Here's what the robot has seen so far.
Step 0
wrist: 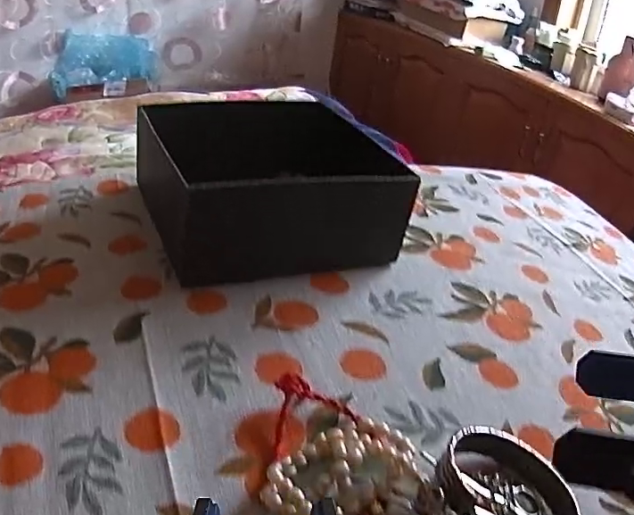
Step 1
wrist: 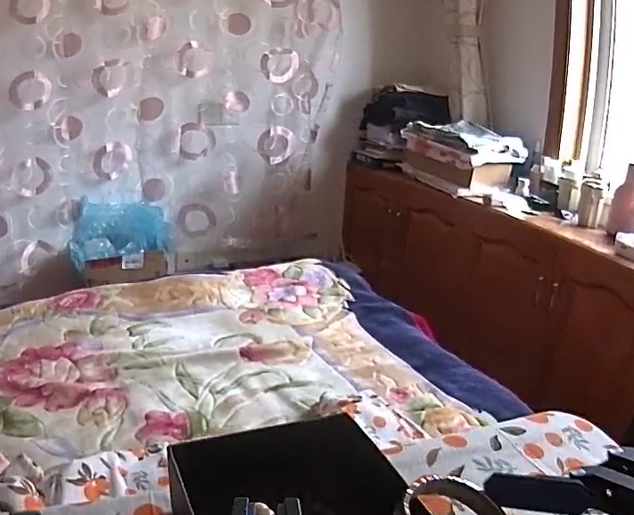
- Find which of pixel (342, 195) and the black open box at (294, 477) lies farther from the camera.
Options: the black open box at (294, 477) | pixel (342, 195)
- pixel (342, 195)
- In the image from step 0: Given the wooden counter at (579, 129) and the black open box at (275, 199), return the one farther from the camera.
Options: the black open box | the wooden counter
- the wooden counter
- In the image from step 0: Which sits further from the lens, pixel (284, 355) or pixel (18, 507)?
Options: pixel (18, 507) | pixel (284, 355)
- pixel (284, 355)
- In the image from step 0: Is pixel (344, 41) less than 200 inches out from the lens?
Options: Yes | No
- Yes
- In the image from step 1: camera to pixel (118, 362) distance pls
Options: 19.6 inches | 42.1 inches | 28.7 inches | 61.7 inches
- 42.1 inches
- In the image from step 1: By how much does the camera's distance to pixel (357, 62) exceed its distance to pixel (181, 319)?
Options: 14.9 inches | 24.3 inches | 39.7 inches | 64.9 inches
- 39.7 inches
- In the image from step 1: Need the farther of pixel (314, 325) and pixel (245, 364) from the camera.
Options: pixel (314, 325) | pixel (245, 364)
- pixel (314, 325)
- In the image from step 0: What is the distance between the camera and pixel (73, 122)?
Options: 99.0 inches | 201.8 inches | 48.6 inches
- 48.6 inches
